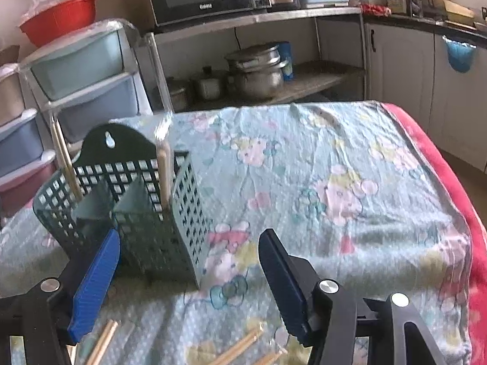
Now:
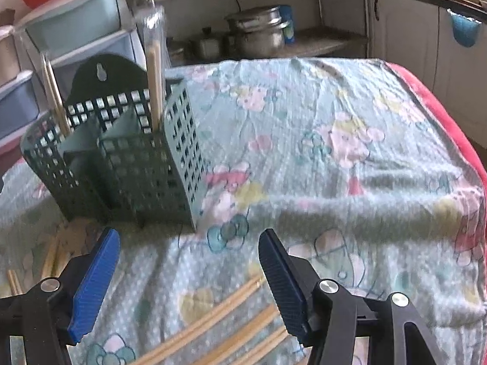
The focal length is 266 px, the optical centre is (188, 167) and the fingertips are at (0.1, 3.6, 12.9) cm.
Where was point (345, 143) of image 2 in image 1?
[340, 199]
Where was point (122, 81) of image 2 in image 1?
[130, 151]
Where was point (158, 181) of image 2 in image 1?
[166, 248]
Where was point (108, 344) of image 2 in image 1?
out of view
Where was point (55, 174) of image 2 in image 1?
[68, 233]
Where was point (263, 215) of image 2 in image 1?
[260, 276]
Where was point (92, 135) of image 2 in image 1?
[102, 199]
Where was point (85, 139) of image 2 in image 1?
[95, 202]
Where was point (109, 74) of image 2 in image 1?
[117, 142]
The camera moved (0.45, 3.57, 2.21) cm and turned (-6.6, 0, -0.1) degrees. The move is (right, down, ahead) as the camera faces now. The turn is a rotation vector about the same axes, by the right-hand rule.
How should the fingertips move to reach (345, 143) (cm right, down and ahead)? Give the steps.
Match in image 1: (340, 199)
Lens distortion: too large to triangulate
Estimated depth ≈ 28.1 cm
Right of the camera ≈ 19.1 cm
Down from the camera ≈ -2.9 cm
Offset = (right, down, depth) - fingertips = (19.1, -2.9, 28.1) - (0.1, 3.6, 12.9) = (19.0, -6.5, 15.2) cm
Between the fingers? no
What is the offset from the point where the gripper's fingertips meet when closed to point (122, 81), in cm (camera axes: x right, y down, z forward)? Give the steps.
Match in image 1: (130, 151)
Lens distortion: too large to triangulate
Estimated depth ≈ 24.7 cm
Right of the camera ≈ -6.5 cm
Down from the camera ≈ -8.5 cm
Offset = (right, down, depth) - fingertips = (-6.5, -8.5, 24.7) - (0.1, 3.6, 12.9) = (-6.6, -12.1, 11.8) cm
Between the fingers? no
